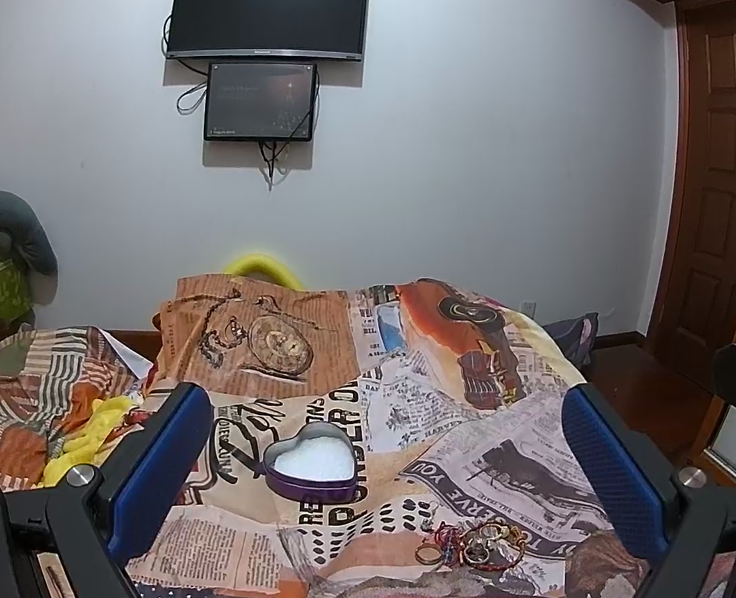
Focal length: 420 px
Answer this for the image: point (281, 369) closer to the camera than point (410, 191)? yes
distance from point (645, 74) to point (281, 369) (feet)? The distance of point (645, 74) from point (281, 369) is about 7.4 feet.
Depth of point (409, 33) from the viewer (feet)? The range from the camera to point (409, 33) is 4.6 feet.
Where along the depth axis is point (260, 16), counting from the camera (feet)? The camera sees point (260, 16) at a depth of 4.0 feet.
